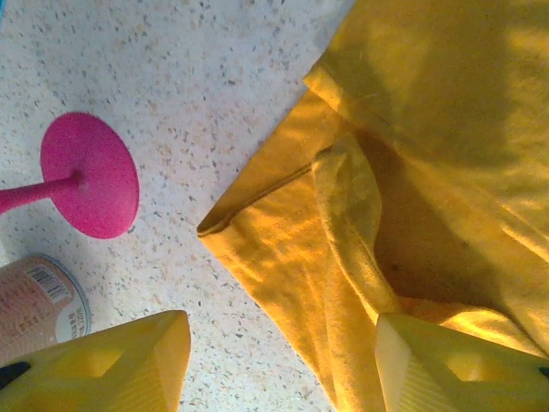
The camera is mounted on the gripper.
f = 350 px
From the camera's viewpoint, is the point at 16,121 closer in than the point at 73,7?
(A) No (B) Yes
(A) No
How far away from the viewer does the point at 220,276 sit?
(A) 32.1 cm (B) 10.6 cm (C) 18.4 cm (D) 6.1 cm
(C) 18.4 cm
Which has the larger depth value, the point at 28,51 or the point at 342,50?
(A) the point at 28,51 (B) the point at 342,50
(A) the point at 28,51
